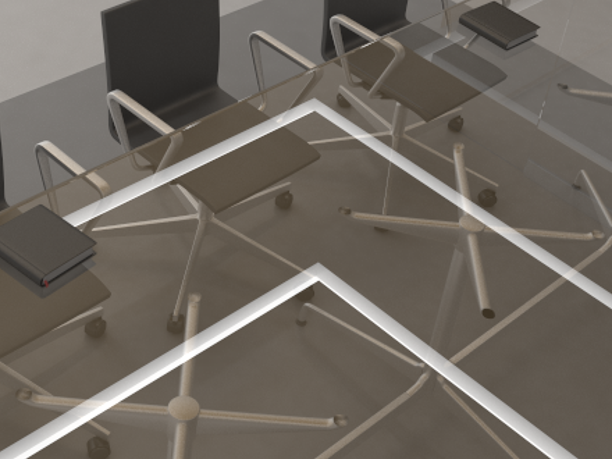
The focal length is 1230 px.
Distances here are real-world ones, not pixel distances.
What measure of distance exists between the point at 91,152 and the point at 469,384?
199 centimetres

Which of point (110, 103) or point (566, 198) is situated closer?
point (566, 198)

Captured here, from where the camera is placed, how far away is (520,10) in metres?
3.75

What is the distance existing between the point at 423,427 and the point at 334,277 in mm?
437

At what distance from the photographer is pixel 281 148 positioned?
306 centimetres

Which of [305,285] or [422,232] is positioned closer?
[305,285]

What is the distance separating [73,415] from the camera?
2340 mm

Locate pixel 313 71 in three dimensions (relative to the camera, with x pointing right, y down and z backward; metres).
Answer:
(0.02, -0.43, -3.34)

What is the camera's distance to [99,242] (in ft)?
8.89

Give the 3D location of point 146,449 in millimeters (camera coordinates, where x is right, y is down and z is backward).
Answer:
(-293, 403, -2302)

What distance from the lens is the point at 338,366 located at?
2.52m

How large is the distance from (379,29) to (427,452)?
205 cm

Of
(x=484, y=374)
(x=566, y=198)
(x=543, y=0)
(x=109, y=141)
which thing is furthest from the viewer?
(x=109, y=141)

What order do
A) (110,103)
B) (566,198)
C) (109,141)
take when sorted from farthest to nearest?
(109,141), (110,103), (566,198)

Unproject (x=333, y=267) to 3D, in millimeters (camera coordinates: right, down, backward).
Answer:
(60, 83, -2746)

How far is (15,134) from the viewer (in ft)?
13.6

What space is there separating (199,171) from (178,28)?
730 mm

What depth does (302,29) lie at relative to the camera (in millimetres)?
4888

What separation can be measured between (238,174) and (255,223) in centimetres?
18

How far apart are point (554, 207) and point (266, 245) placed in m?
0.74

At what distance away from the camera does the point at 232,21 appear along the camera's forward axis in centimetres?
487

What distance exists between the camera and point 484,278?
2783 millimetres

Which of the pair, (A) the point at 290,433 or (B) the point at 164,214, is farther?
(B) the point at 164,214
